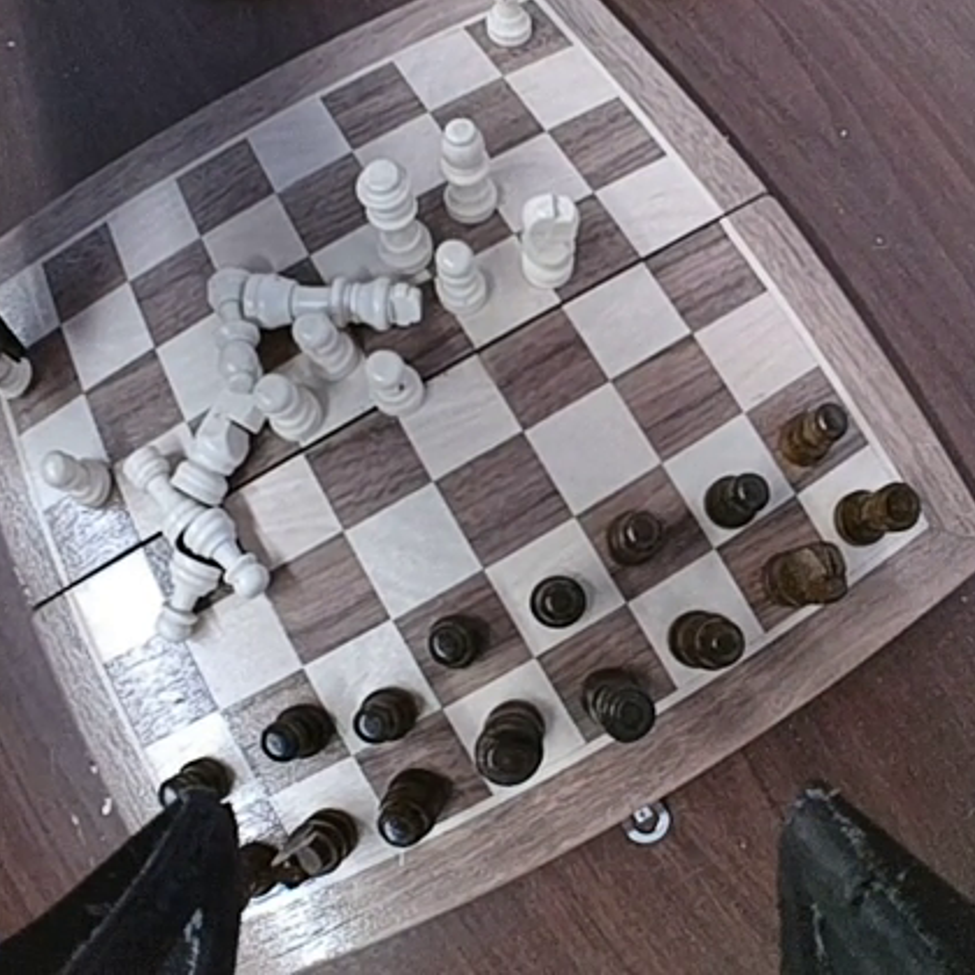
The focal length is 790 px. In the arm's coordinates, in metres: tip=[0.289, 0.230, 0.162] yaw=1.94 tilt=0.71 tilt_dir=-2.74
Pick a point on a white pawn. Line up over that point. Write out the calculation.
White pawn: pixel (472, 198)
Going straight down, the gripper lands at: (513, 754)
Gap right in the image: about -0.011 m
Gap up in the image: about 0.161 m
Image right, in the arm's axes = (cos(yaw), sin(yaw)) = (cos(1.94), sin(1.94)) = (-0.361, 0.933)
Image up, in the arm's axes = (-sin(yaw), cos(yaw)) = (-0.933, -0.361)
Move = gap right * image right + gap up * image up = -0.011 * (-0.361, 0.933) + 0.161 * (-0.933, -0.361) = (-0.146, -0.068) m
Target = tip + move = (0.289, 0.230) + (-0.146, -0.068) = (0.143, 0.162) m
Length of the move = sqrt((-0.146)^2 + (-0.068)^2) = 0.161 m
Lined up already (within 0.02 m)? 0.161 >= 0.02, so no
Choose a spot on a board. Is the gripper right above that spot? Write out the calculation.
Board: pixel (590, 400)
Going straight down, the gripper lands at: (513, 754)
Gap right in the image: about 0.024 m
Gap up in the image: about 0.097 m
Image right, in the arm's axes = (cos(yaw), sin(yaw)) = (cos(1.94), sin(1.94)) = (-0.361, 0.933)
Image up, in the arm's axes = (-sin(yaw), cos(yaw)) = (-0.933, -0.361)
Move = gap right * image right + gap up * image up = 0.024 * (-0.361, 0.933) + 0.097 * (-0.933, -0.361) = (-0.099, -0.013) m
Target = tip + move = (0.289, 0.230) + (-0.099, -0.013) = (0.190, 0.217) m
Length of the move = sqrt((-0.099)^2 + (-0.013)^2) = 0.100 m
Lined up (within 0.02 m)? 0.100 >= 0.02, so no
